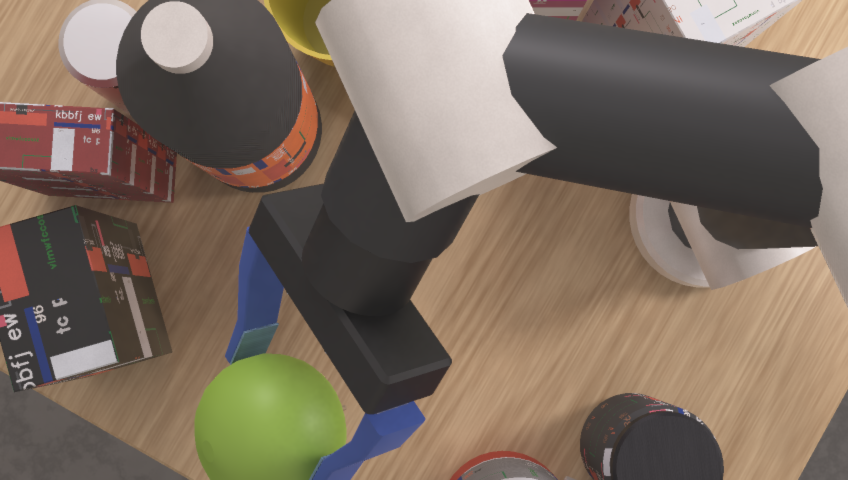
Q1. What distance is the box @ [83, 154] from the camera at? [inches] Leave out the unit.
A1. 28.0

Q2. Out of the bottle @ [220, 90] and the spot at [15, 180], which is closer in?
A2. bottle @ [220, 90]

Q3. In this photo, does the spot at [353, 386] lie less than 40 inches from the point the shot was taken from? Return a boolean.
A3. True

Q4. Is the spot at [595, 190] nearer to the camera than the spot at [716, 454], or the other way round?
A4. spot at [716, 454]

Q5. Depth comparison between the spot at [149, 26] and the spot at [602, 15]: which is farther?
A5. spot at [602, 15]

